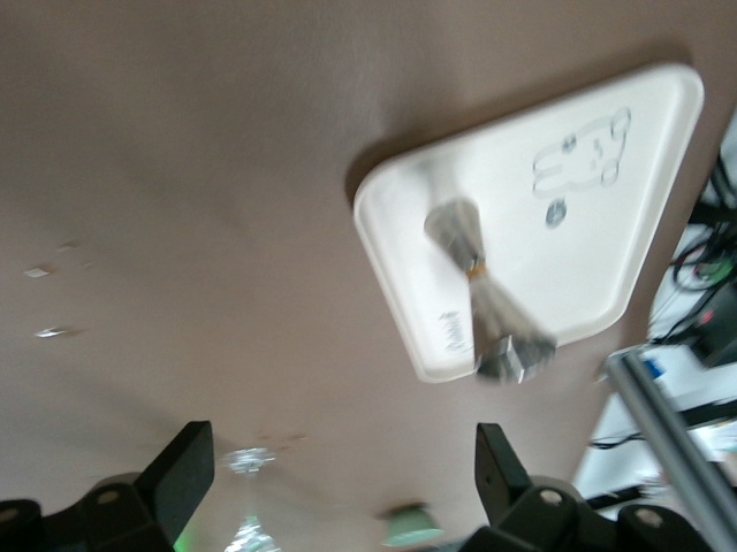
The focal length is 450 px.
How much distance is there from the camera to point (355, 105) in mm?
236

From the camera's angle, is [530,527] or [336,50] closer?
[530,527]

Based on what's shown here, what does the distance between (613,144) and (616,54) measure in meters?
0.063

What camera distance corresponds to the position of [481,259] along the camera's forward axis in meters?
0.304

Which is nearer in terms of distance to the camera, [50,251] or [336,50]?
[336,50]

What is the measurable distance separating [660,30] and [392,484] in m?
0.806

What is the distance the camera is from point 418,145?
0.264 metres

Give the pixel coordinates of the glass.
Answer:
[247,506]

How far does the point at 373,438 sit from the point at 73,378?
388 mm

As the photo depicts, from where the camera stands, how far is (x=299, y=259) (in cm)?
31.8

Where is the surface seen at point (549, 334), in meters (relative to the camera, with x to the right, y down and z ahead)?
(0.193, 0.058, 0.484)

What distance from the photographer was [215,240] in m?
0.289

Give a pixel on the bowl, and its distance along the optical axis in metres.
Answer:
[411,527], 0.995 metres

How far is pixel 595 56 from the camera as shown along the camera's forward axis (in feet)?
0.795

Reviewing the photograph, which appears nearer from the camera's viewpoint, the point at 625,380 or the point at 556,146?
the point at 556,146

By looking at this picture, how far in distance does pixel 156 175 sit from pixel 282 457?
475mm

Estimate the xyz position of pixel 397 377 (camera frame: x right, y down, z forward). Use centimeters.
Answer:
(2.9, 10.8, 49.6)

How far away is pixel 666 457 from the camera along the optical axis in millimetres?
497

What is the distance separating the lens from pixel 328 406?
51.8cm
